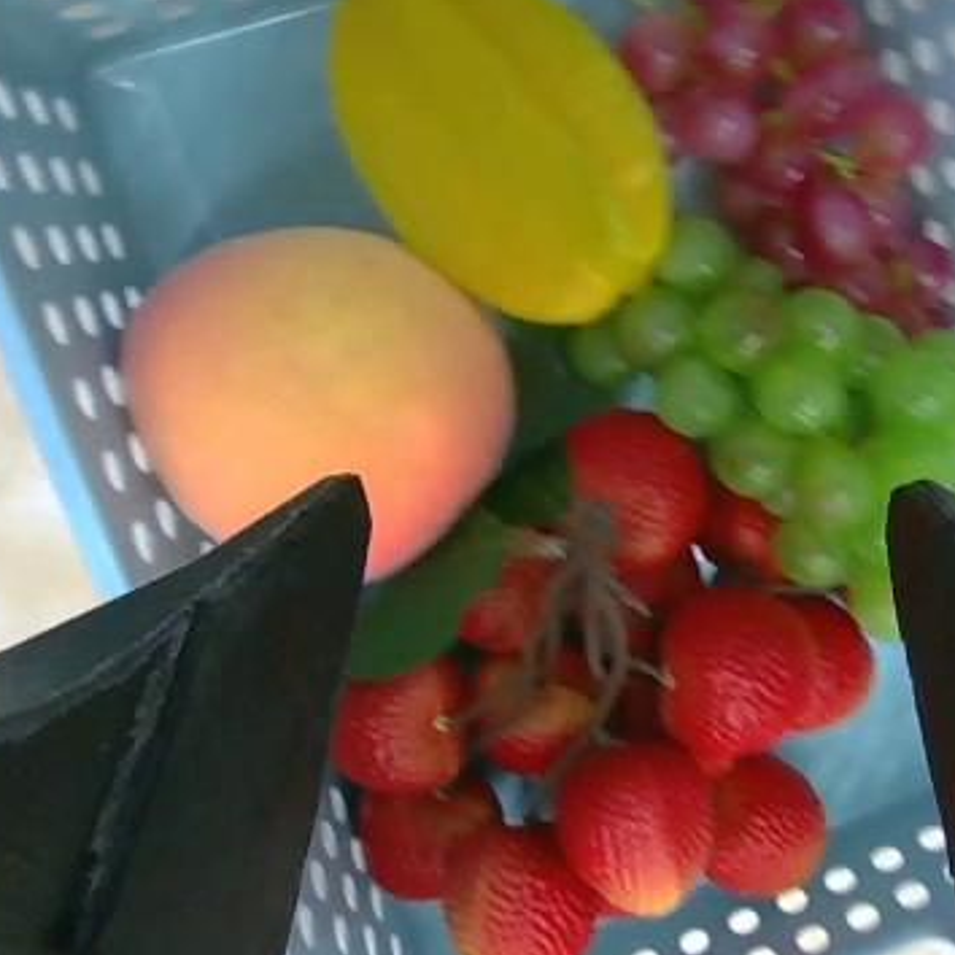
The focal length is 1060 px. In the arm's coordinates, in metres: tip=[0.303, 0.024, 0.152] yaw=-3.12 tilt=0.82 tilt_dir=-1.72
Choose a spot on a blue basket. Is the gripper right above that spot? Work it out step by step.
Blue basket: at (103, 9)
Spot straight below the gripper: (564, 433)
Gap right in the image ~ -0.095 m
Gap up in the image ~ 0.091 m
Image right, in the arm's axes = (cos(yaw), sin(yaw)) = (cos(-3.12), sin(-3.12)) = (-1.000, -0.022)
Image up, in the arm's axes = (-sin(yaw), cos(yaw)) = (0.022, -1.000)
Move = gap right * image right + gap up * image up = -0.095 * (-1.000, -0.022) + 0.091 * (0.022, -1.000) = (0.097, -0.089) m
Goal = tip + move = (0.303, 0.024) + (0.097, -0.089) = (0.400, -0.065) m
Distance to move = sqrt(0.097**2 + (-0.089)**2) = 0.132 m
Lined up (within 0.02 m)? 0.132 >= 0.02, so no
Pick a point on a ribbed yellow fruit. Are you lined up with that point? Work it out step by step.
Ribbed yellow fruit: at (497, 130)
Spot straight below the gripper: (564, 433)
Gap right in the image ~ -0.015 m
Gap up in the image ~ 0.066 m
Image right, in the arm's axes = (cos(yaw), sin(yaw)) = (cos(-3.12), sin(-3.12)) = (-1.000, -0.022)
Image up, in the arm's axes = (-sin(yaw), cos(yaw)) = (0.022, -1.000)
Move = gap right * image right + gap up * image up = -0.015 * (-1.000, -0.022) + 0.066 * (0.022, -1.000) = (0.016, -0.066) m
Goal = tip + move = (0.303, 0.024) + (0.016, -0.066) = (0.319, -0.042) m
Distance to move = sqrt(0.016**2 + (-0.066)**2) = 0.068 m
Lined up (within 0.02 m)? 0.068 >= 0.02, so no
